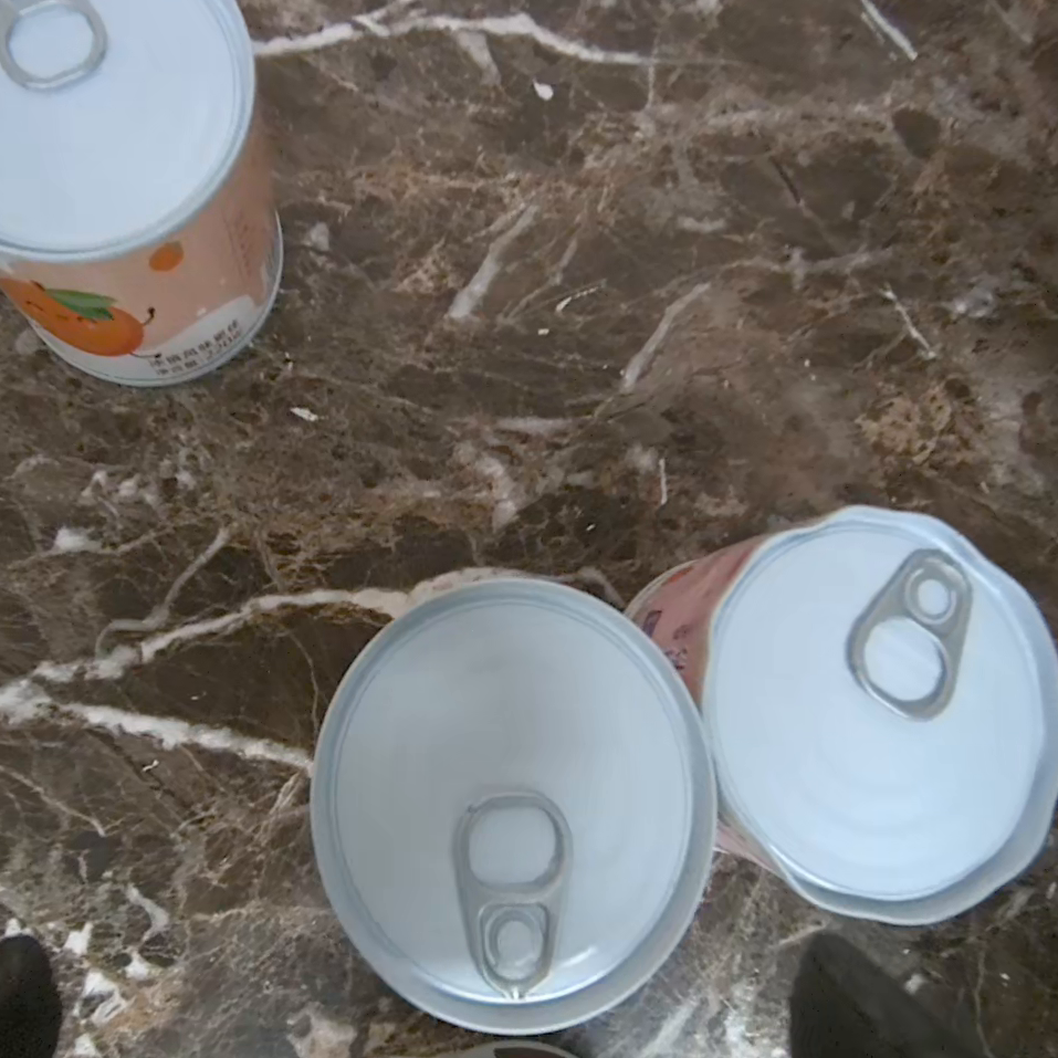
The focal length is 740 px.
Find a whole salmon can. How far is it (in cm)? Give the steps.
Pixel: (860, 649)
Endpoints: (718, 779), (1054, 646)
Apparent size = √((1054 − 718)² + (779 − 646)²) = 361 px
Real size ≈ 7.2 cm
Depth = focal length × real size ÷ apparent size = 740 × 7.2 ÷ 361 = 14.8 cm
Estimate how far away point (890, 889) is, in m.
0.143
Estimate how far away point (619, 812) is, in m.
0.137
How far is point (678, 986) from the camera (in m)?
0.194
